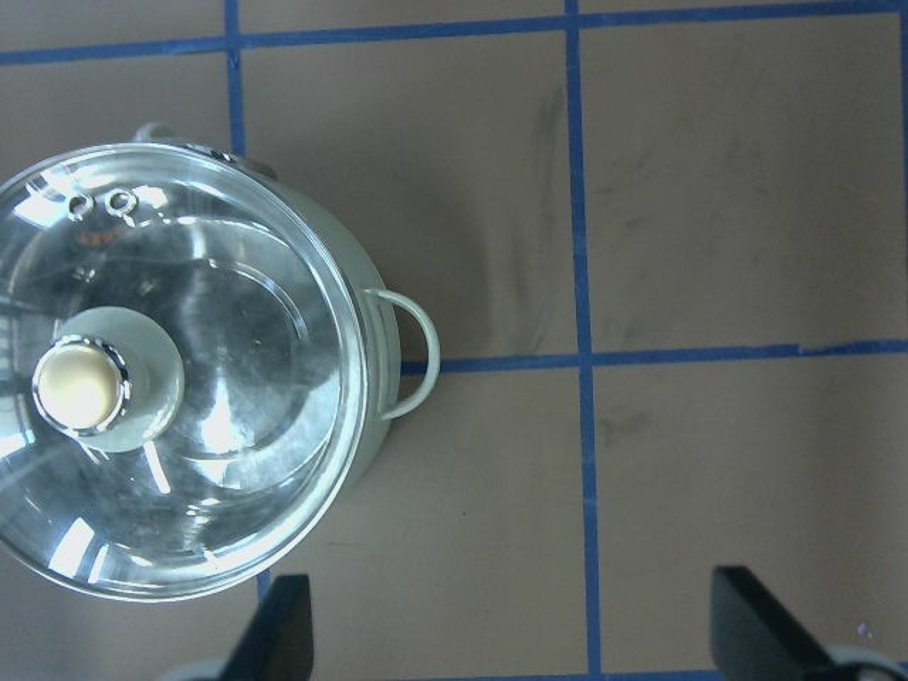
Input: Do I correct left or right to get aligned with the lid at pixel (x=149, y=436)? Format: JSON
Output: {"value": "left"}
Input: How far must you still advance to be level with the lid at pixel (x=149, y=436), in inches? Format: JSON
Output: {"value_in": 6.5}
